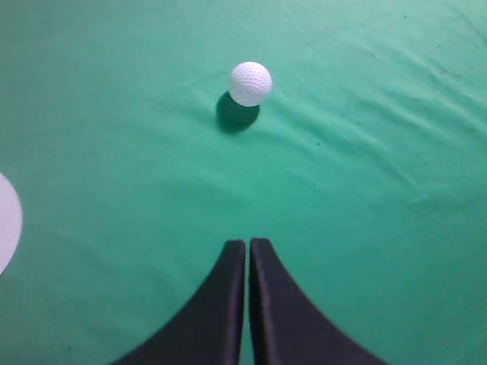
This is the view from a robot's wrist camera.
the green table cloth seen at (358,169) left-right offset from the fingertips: Right: 104 mm
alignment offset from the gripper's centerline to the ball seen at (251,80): Right: 3 mm / up: 28 mm
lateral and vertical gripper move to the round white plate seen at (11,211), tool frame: Left: 181 mm / down: 61 mm
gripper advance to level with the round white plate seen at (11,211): 156 mm
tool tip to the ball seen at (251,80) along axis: 236 mm
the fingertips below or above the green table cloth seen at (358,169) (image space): Below
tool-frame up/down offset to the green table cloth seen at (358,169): Down: 54 mm
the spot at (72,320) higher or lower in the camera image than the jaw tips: Lower
